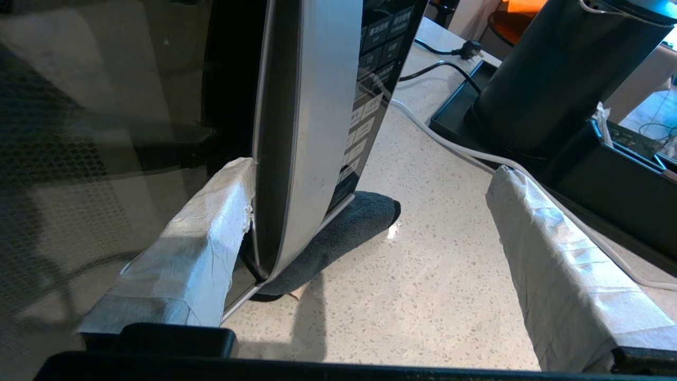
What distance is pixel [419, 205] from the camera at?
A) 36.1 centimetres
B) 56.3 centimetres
A)
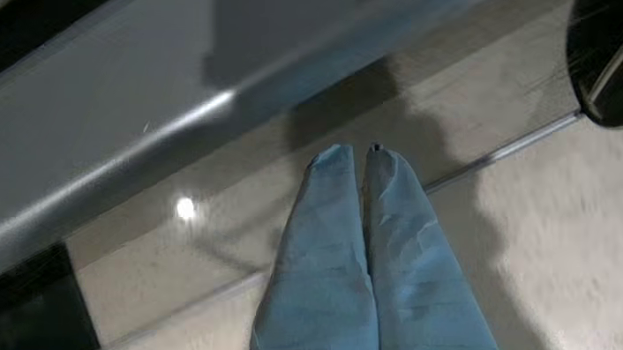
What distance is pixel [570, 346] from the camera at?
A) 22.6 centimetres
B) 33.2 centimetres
B)
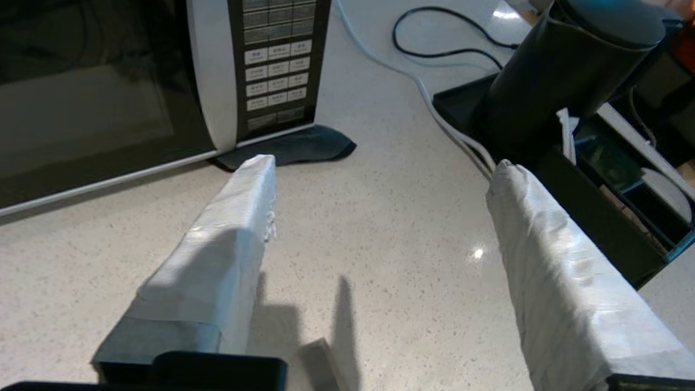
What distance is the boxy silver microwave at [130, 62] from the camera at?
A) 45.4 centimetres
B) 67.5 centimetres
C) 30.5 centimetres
C)
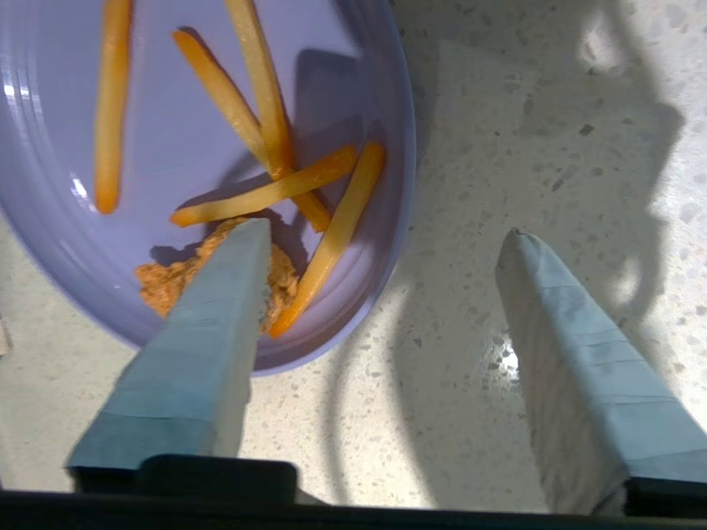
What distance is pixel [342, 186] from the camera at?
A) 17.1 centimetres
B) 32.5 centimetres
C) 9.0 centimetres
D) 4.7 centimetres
A)
